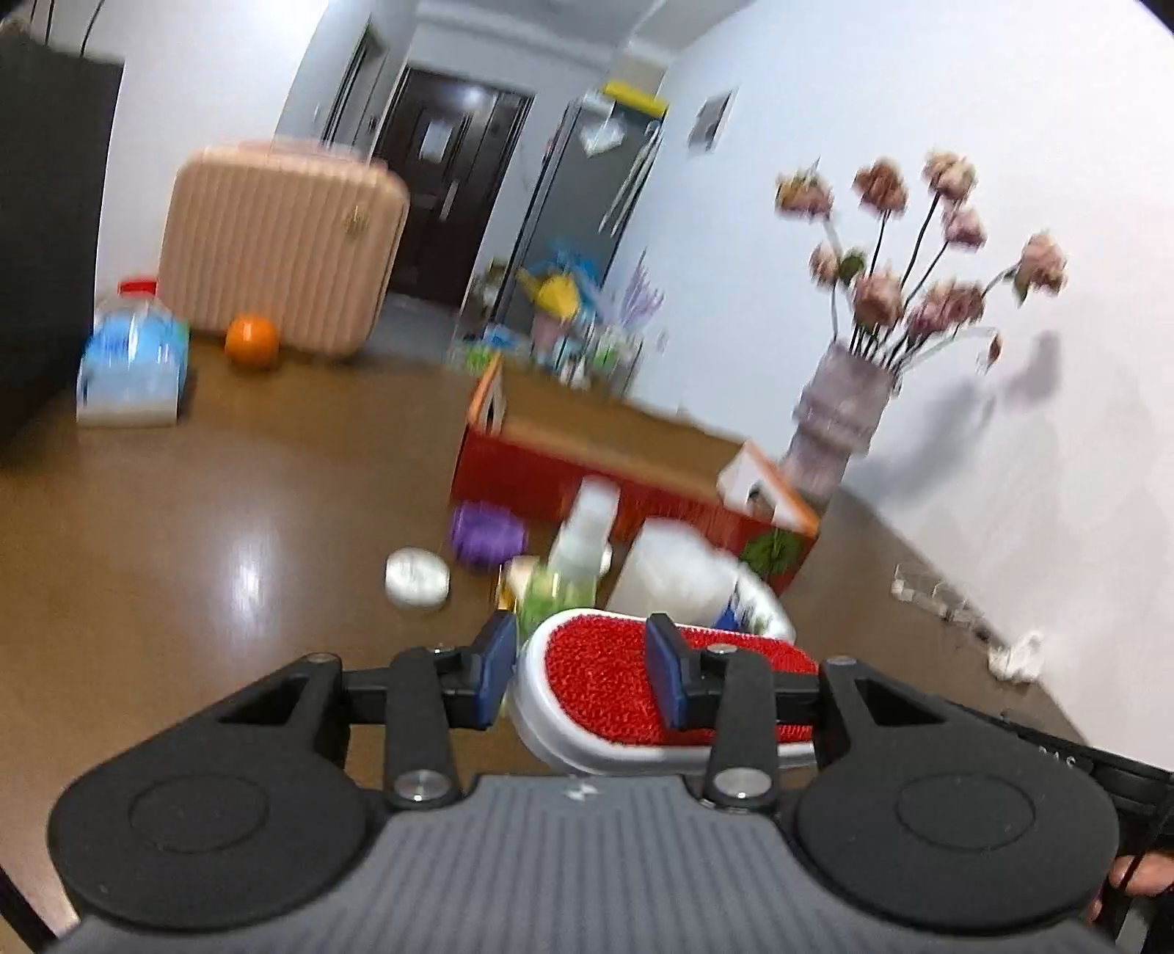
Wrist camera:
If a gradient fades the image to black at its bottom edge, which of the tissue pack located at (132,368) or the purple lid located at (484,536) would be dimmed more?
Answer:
the purple lid
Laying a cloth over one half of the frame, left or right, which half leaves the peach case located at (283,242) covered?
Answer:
left
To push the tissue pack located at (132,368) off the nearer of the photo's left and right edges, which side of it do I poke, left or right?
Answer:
right
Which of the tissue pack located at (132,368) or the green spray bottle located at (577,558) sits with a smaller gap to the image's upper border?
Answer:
the tissue pack
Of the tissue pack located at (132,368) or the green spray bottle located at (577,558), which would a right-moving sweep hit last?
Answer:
the green spray bottle
